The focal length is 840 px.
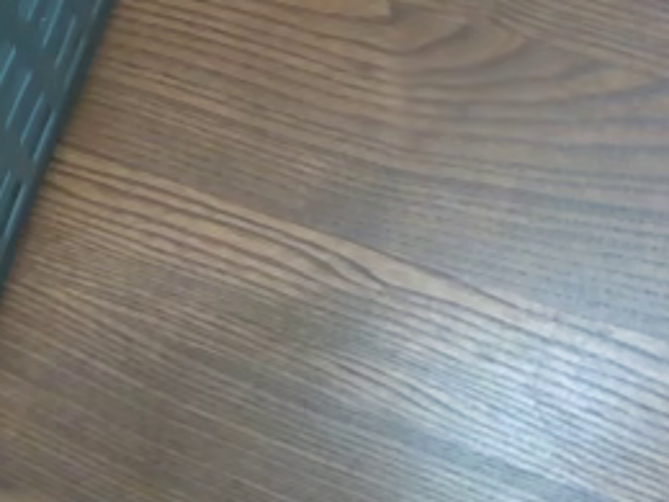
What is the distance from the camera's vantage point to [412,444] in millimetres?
379

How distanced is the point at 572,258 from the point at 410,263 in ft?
0.239

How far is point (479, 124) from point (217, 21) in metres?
0.140

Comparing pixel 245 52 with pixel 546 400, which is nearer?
pixel 546 400

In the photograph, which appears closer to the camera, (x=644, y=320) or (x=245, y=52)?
(x=644, y=320)

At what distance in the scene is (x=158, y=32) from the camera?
16.69 inches

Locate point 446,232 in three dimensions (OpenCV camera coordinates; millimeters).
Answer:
(51, -8, 400)

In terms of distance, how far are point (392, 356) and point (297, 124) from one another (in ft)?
0.397

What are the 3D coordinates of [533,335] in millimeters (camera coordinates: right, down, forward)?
(88, 38, 390)

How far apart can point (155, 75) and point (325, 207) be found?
0.111 m

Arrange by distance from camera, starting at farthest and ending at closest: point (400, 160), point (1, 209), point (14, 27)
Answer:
1. point (400, 160)
2. point (1, 209)
3. point (14, 27)

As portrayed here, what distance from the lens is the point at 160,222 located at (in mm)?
402

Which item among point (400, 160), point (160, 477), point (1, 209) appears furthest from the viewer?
point (400, 160)

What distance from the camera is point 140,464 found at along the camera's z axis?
14.85 inches

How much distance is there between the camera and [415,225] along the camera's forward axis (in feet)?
1.316

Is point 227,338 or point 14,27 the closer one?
point 14,27

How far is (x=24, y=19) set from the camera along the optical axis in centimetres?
30.1

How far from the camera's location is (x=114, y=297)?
394mm

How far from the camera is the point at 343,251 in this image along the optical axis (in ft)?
1.308

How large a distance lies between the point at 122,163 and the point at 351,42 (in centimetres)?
12.8

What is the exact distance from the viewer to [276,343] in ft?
1.277

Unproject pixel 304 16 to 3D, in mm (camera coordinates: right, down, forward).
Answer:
(-16, -118, 425)

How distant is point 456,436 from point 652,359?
0.092 meters
